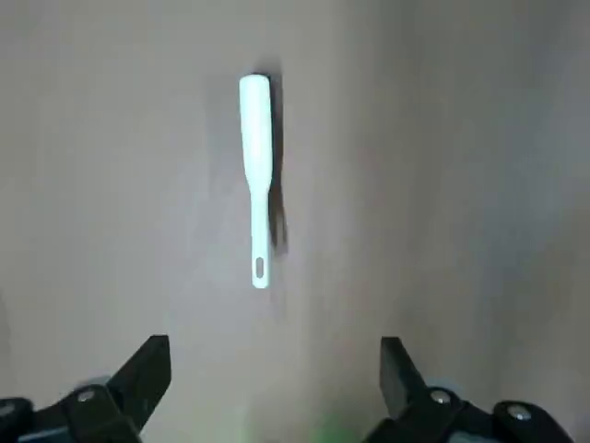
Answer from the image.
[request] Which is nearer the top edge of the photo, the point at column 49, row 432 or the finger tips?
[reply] the finger tips
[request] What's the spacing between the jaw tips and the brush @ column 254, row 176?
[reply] 346 millimetres
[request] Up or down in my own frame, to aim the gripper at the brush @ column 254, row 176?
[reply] up
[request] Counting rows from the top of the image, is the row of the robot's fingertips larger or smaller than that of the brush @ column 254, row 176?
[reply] larger
